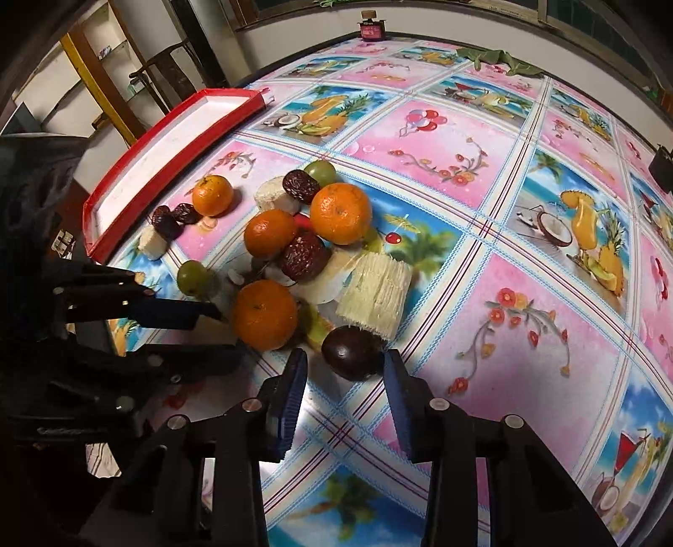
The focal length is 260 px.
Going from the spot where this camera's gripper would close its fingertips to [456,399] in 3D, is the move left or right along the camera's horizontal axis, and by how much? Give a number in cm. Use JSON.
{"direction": "right", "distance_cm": 5.7}

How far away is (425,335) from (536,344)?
70 millimetres

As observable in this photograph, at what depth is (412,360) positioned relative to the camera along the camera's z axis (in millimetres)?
127

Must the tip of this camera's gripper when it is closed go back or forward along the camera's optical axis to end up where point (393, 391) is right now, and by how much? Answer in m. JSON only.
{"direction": "back", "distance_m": 0.038}

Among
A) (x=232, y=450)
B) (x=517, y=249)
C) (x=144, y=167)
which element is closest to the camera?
(x=232, y=450)

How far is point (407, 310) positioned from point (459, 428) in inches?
3.27

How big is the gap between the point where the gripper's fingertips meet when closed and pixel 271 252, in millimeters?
74

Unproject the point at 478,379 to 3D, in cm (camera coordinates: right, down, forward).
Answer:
(7.1, 4.7, 11.6)

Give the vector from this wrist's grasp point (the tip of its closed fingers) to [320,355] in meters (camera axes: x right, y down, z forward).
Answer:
(-0.013, -0.001, 0.007)

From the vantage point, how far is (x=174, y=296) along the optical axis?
0.17 metres

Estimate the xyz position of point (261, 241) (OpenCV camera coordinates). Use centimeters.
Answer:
(-4.7, -2.8, 14.3)

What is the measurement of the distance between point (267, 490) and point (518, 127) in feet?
1.23

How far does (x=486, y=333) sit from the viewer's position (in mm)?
125

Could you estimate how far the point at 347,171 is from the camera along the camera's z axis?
19.2 centimetres

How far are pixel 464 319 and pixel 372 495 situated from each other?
10.6 cm

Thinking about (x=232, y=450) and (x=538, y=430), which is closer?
(x=232, y=450)

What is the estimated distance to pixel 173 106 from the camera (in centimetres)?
112.8

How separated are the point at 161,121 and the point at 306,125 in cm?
31.1

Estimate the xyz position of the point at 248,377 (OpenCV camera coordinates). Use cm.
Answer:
(-5.5, 5.1, 13.7)

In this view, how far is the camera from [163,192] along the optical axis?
0.24 meters

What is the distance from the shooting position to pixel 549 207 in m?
0.15

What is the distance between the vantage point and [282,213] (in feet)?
0.48

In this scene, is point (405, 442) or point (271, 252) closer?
point (405, 442)

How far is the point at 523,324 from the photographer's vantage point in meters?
0.12

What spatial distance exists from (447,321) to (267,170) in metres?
0.19

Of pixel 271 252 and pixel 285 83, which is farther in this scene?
pixel 285 83

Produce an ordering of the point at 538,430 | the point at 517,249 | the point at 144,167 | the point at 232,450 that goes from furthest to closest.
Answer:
the point at 144,167 > the point at 517,249 > the point at 538,430 > the point at 232,450
